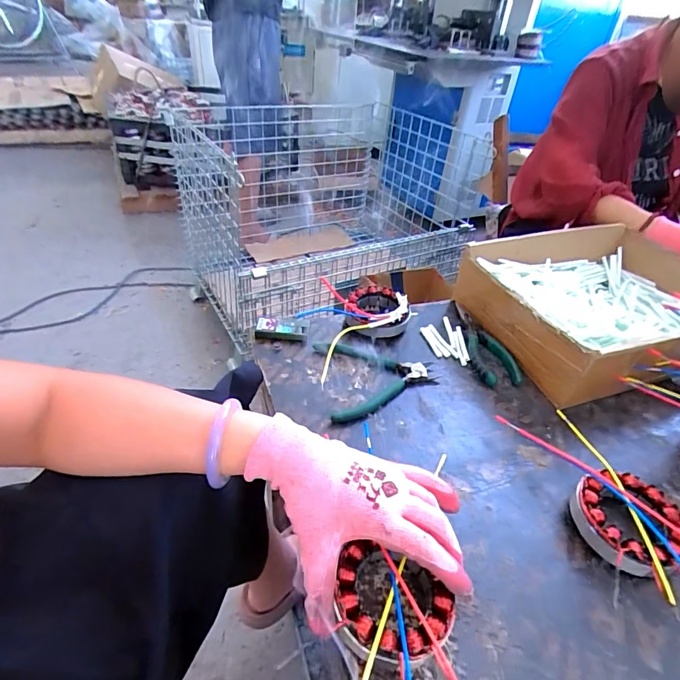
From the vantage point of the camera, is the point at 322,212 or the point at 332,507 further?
the point at 322,212

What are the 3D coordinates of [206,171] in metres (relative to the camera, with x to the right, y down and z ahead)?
(-0.399, -0.502, 1.276)

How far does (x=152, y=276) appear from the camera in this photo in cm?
167.8

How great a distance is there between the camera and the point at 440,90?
1.68m

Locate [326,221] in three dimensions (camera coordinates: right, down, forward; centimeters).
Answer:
(-5.8, -51.3, 184.0)

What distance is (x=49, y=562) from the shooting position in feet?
1.08

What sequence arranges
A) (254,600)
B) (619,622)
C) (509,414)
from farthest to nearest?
(254,600) → (509,414) → (619,622)

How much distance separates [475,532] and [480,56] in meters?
1.72

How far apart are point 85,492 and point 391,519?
24.4cm

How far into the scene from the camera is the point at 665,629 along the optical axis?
32.4 centimetres

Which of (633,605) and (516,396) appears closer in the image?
(633,605)

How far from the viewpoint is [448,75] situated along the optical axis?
159.9cm

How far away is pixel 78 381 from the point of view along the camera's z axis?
1.098 feet

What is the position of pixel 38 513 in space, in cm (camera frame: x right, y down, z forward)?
(-23.3, 13.4, 33.0)

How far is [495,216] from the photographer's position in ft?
3.80

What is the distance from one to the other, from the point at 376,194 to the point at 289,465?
162.7 centimetres

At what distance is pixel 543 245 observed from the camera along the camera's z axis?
63.3 cm

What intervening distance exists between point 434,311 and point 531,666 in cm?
41.3

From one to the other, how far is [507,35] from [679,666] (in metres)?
1.81

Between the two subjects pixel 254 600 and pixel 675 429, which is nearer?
pixel 675 429

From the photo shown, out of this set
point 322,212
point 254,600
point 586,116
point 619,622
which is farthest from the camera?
point 322,212

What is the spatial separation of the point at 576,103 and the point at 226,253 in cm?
100.7

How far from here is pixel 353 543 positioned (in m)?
0.32
